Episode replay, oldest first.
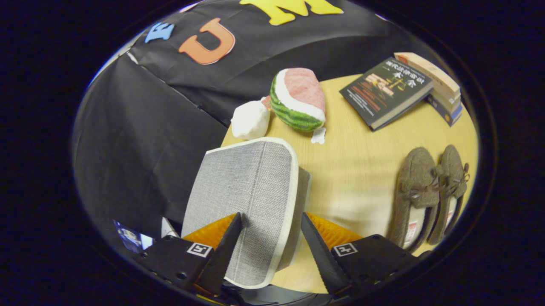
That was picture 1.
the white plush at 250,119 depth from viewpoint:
41.7 cm
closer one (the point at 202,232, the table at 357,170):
The point at 202,232
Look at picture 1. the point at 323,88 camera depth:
44.7 cm
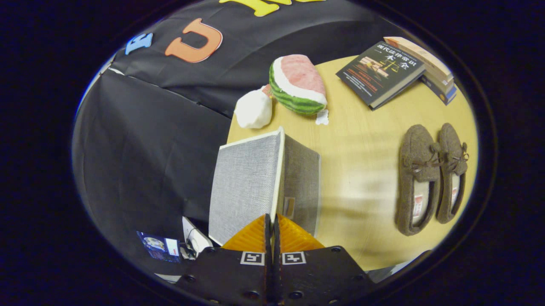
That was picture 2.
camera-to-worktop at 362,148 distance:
27.3 cm
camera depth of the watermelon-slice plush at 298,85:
30.0 cm
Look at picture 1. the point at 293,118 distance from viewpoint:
31.2 cm
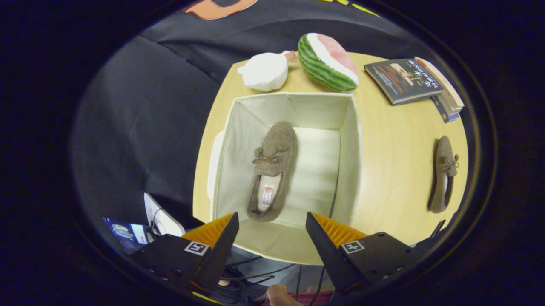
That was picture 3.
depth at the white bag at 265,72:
31.0 cm
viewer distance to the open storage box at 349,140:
18.8 cm
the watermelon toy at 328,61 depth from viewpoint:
22.9 cm
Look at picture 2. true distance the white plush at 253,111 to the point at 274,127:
9.7 cm
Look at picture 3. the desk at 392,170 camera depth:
24.1 cm
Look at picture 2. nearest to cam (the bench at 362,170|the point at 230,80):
The bench at 362,170
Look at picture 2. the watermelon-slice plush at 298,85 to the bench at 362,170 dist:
28.0 cm
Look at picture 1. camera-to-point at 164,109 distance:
62.3 cm
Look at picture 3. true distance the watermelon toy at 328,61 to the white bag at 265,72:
17.5 cm
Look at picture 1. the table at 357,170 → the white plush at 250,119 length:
34.5 cm
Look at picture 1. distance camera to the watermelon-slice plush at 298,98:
30.3 cm
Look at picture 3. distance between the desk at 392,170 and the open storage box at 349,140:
19.0 cm
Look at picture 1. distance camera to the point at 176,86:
62.1 cm
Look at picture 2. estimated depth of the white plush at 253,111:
42.5 cm
